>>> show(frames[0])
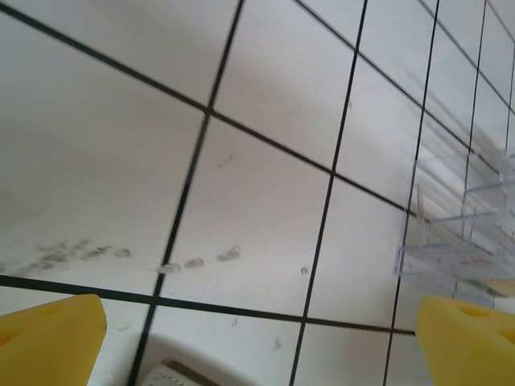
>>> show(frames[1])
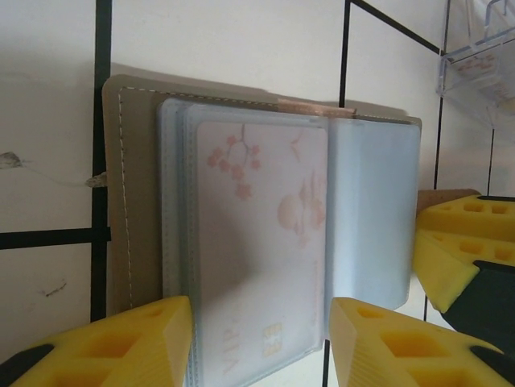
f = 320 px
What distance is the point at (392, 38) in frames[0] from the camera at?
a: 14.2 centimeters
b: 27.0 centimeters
b
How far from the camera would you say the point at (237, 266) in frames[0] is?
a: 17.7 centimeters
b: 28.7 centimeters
a
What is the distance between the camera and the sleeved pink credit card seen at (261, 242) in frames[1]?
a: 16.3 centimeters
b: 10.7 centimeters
b
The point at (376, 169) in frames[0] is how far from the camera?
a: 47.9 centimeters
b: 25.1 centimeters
b
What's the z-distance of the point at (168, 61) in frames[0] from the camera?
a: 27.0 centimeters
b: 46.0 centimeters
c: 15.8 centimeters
c
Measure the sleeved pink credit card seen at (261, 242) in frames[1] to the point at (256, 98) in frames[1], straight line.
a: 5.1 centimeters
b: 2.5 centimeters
a
